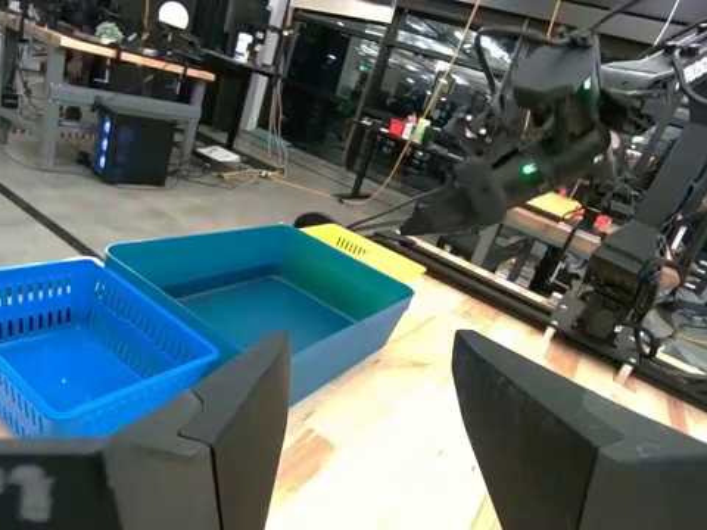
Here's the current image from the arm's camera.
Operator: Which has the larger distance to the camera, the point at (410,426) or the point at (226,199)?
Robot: The point at (226,199) is further.
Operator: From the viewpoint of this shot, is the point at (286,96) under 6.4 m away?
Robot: Yes.
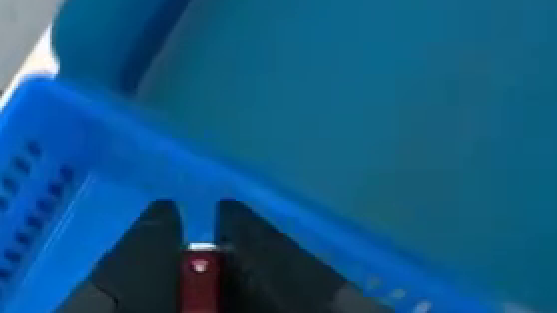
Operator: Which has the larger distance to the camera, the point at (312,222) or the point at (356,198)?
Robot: The point at (356,198) is further.
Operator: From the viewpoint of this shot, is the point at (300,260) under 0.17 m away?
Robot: Yes.
